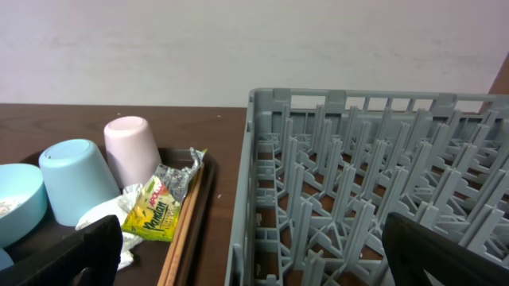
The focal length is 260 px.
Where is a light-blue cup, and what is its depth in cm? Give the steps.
Pixel: (80, 183)
Endpoints: (57, 144), (90, 209)
Size in pixels = √((90 − 57)² + (209 − 144)²) = 73 px
Real size ≈ 8.4 cm
Depth = focal length × real size ÷ size in pixels = 260 × 8.4 ÷ 73 = 29.9 cm
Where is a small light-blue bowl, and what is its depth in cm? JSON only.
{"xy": [21, 183], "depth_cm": 33.5}
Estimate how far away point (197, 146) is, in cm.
46.4
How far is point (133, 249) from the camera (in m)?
0.280
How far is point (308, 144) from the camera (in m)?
0.444
